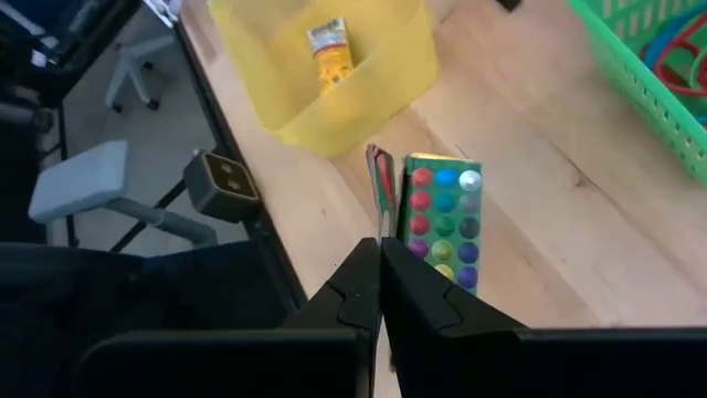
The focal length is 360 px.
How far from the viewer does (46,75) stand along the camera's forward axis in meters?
0.524

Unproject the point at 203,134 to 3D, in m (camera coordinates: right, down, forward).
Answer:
(-0.646, -0.281, 1.544)

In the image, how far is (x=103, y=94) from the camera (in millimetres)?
2151

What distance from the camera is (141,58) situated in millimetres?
1951

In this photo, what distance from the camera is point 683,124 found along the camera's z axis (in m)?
0.133

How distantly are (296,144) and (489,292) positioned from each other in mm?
150

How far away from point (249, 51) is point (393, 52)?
0.150 metres

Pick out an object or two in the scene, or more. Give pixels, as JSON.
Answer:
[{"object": "packet", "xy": [440, 221]}, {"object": "yellow bin", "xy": [330, 76]}]

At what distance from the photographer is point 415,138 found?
250mm

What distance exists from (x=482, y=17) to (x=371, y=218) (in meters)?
0.161

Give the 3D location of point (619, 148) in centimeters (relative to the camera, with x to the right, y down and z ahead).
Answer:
(14.2, -2.7, 19.1)

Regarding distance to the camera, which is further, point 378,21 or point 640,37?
point 378,21

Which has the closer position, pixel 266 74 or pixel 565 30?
pixel 565 30

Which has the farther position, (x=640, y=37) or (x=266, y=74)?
(x=266, y=74)

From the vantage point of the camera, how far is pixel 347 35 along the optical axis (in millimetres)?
292

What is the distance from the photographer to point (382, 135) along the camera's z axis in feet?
0.869

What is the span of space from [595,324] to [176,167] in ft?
5.512

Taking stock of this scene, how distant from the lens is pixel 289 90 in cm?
31.5
